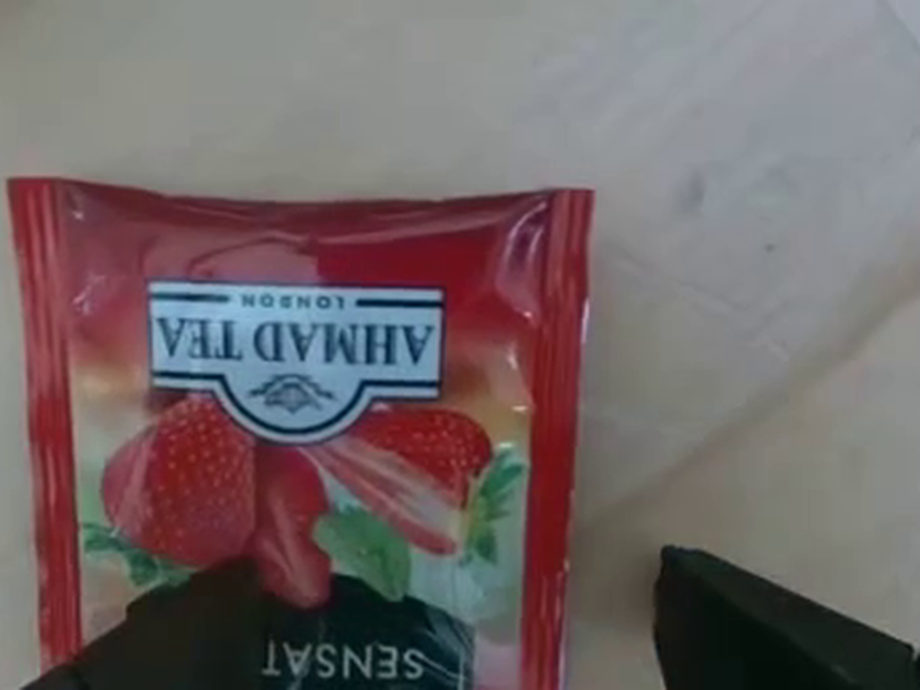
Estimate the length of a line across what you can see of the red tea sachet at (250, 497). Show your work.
Physical size ≈ 5.8 cm
Edges: (37, 493), (567, 504)
Size in pixels = √((567 - 37)² + (504 - 493)²) = 530 px
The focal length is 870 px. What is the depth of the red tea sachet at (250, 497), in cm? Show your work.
Distance from the camera = focal length · physical size / size in pixels = 870 · 5.8 / 530 = 9.5 cm
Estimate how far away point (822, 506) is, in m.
0.095
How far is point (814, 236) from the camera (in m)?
0.090
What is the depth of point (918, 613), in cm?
9.7
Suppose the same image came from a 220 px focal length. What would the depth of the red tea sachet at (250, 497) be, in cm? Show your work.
Distance from the camera = focal length · physical size / size in pixels = 220 · 5.8 / 530 = 2.4 cm
